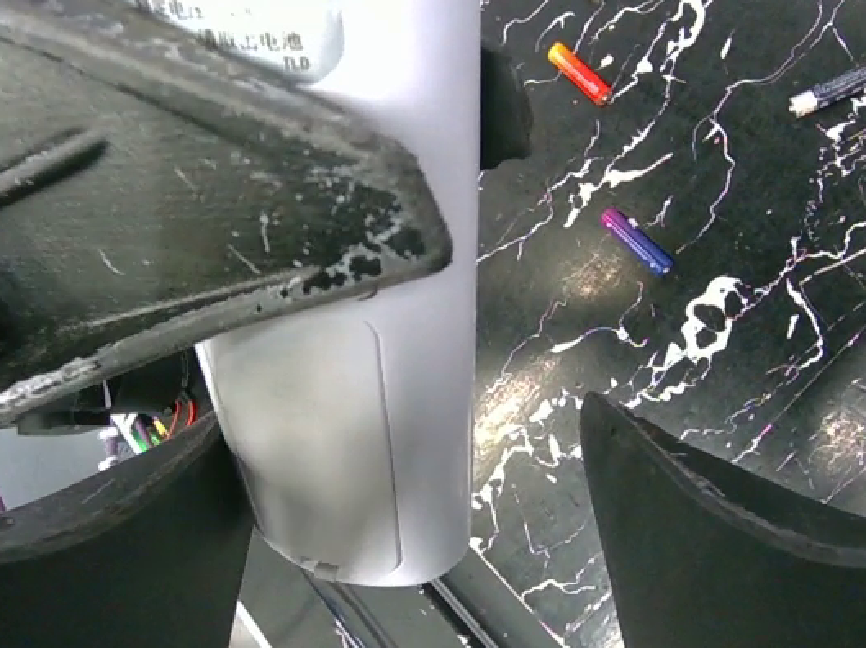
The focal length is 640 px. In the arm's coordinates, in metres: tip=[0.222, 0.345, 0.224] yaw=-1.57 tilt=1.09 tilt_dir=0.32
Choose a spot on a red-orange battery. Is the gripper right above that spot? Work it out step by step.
Red-orange battery: pixel (596, 90)
Going straight down, the gripper lands at: (426, 411)
Offset right in the picture: about -0.009 m, after correcting for the viewing angle (in raw pixels, the point is right of the landing spot)
Offset up in the picture: about 0.167 m
Picture right, in the arm's axes = (cos(yaw), sin(yaw)) = (cos(-1.57), sin(-1.57)) = (0.001, -1.000)
Picture up, in the arm's axes = (-sin(yaw), cos(yaw)) = (1.000, 0.001)
Move = offset right * picture right + offset up * picture up = -0.009 * (0.001, -1.000) + 0.167 * (1.000, 0.001) = (0.167, 0.009) m
Target = tip + move = (0.222, 0.345) + (0.167, 0.009) = (0.389, 0.354) m
Distance to move = sqrt(0.167^2 + 0.009^2) = 0.167 m
Lined up (within 0.02 m)? 0.167 >= 0.02, so no
